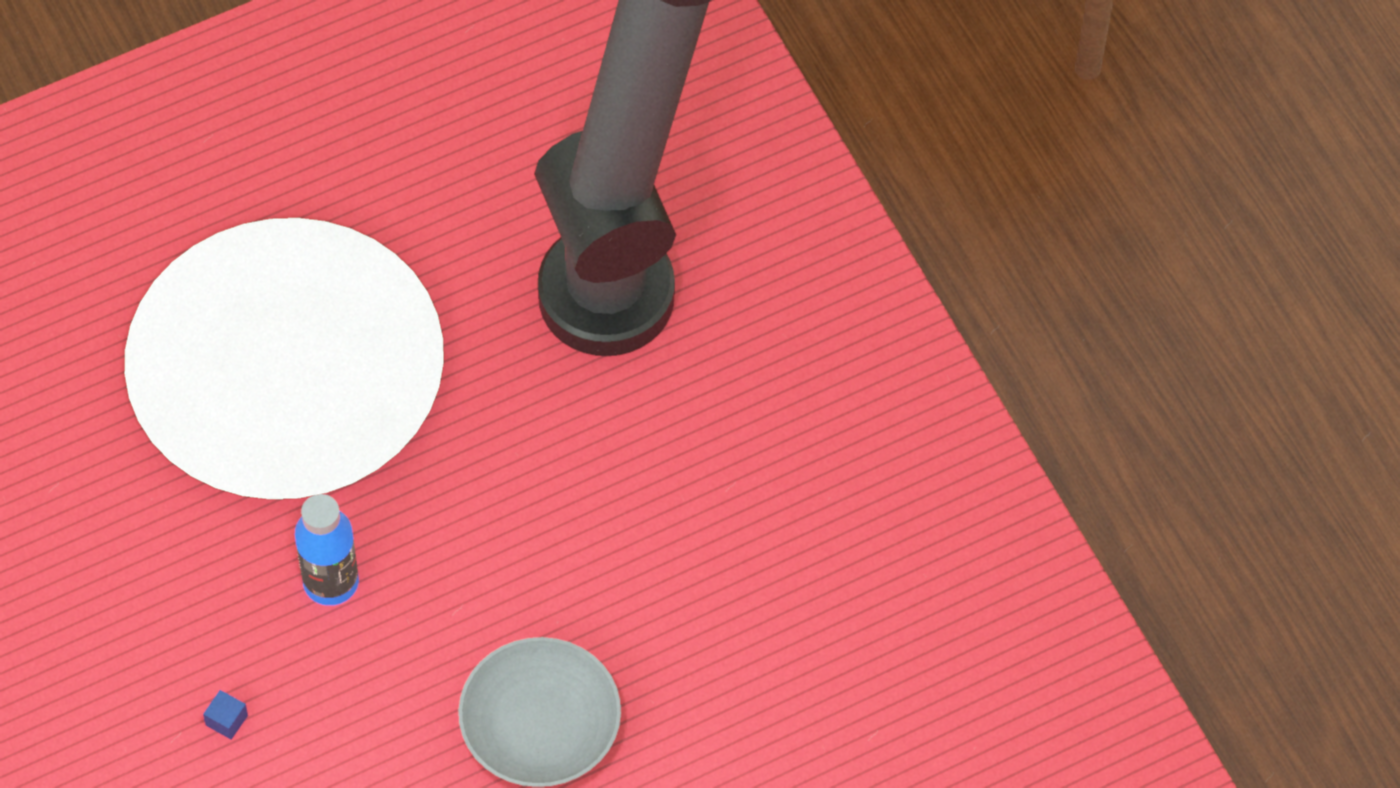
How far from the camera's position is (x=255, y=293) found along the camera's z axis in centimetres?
364.7

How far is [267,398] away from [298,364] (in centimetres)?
4.1

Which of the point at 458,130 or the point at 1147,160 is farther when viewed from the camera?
the point at 1147,160

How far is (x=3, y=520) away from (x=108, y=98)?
0.42 meters

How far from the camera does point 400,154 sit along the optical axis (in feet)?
12.20

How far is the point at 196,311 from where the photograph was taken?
3634 mm

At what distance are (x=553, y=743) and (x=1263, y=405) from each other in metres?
1.21

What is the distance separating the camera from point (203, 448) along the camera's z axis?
3.57 m

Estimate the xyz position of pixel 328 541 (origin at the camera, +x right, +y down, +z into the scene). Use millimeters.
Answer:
(-299, 119, 3425)

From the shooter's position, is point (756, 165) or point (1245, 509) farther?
point (1245, 509)

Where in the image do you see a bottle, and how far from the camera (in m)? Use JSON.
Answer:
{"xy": [326, 552], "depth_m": 3.432}

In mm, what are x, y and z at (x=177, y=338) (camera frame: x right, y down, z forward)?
(-444, -47, 3621)

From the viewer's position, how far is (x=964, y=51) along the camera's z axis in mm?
4598

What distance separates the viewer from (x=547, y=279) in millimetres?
3622

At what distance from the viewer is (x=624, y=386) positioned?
142.30 inches

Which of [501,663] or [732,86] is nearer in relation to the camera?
[501,663]

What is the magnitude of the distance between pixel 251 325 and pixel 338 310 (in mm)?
75

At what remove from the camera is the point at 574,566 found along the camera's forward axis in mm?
3536

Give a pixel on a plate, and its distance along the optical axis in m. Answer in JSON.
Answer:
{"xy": [284, 358], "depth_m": 3.619}
